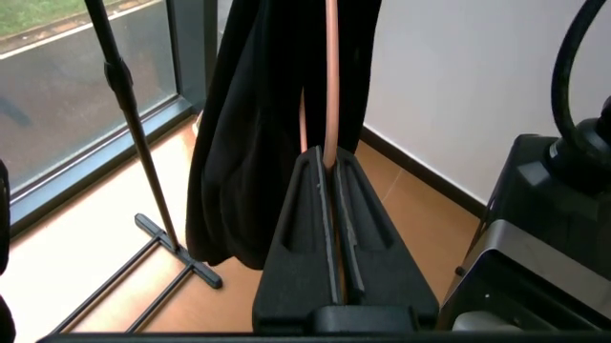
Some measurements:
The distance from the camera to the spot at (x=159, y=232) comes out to 1148mm.
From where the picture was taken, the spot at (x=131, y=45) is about 1109mm away.
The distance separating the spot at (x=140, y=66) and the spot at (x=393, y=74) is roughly 1049mm.
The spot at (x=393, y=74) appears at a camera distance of 1367mm.
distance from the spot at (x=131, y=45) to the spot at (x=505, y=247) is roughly 1261mm
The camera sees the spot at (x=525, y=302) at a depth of 327mm.
